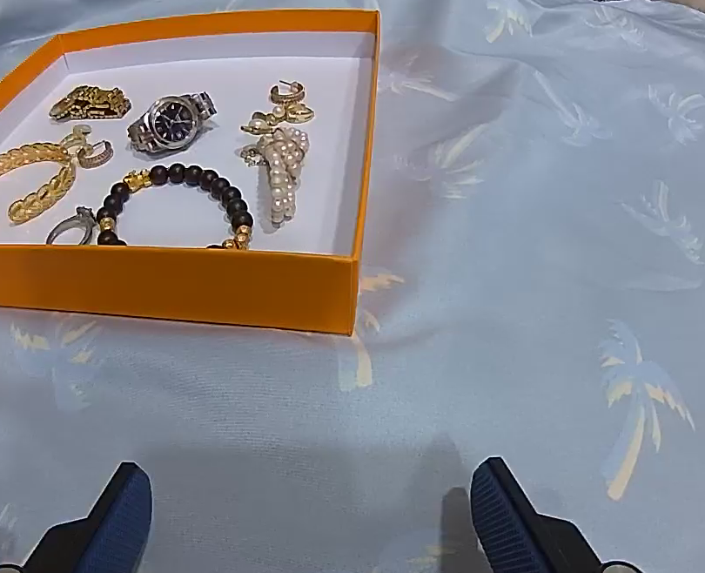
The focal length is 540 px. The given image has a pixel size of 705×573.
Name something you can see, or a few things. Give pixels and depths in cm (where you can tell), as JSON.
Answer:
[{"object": "silver watch", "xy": [170, 122], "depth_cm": 22.4}, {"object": "silver ring", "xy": [78, 219]}, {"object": "gold cuff bracelet", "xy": [17, 183]}, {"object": "orange box", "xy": [100, 281], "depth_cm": 15.0}, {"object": "black bead bracelet", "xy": [178, 207]}]

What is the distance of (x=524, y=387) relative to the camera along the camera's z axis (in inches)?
5.76

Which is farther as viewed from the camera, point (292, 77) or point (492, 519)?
point (292, 77)

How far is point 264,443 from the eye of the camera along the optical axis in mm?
132

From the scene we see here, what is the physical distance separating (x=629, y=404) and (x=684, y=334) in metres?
0.045

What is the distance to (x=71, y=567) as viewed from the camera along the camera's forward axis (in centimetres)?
6.9

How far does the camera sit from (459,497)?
4.87 inches

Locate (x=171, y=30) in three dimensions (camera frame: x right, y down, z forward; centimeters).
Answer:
(-10.5, -15.6, 28.6)

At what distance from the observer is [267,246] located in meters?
0.186

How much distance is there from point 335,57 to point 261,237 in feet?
0.521

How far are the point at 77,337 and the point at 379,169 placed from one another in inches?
5.22

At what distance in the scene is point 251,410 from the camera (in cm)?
13.9

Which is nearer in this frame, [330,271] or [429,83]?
[330,271]

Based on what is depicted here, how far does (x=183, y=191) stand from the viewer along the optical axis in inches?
8.26

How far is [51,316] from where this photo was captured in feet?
0.523

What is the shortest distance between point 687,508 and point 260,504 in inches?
4.58

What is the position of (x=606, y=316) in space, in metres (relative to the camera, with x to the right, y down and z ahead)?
(0.086, 0.009, 0.168)

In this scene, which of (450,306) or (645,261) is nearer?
(450,306)
